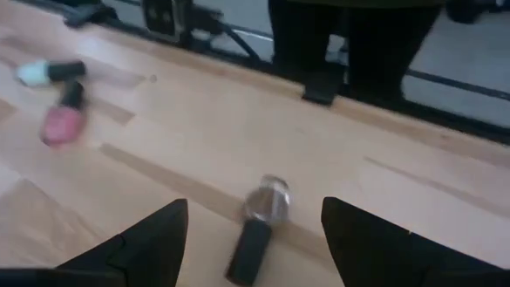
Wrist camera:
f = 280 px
1. Ignoring left-right and up-down, how far ahead of the fingers along the gripper's axis is the nail polish bottle near (65, 119)? Report lengths in millimeters.
121
2. What's the tool-frame vertical offset between the gripper's line and the black cap near (72, 92)? Report lengths in millimeters. Count down as positive.
-27
3. The nail polish bottle near (65, 119): lateral and vertical shift needed to align the TCP? Report lengths in millimeters. Count left and down as positive.
[142, -9]
4. which way to nudge the arm for the black cap near (72, 92), left or right
left
5. What's the depth to the black cap near (72, 92)? Report lengths in millimeters.
244
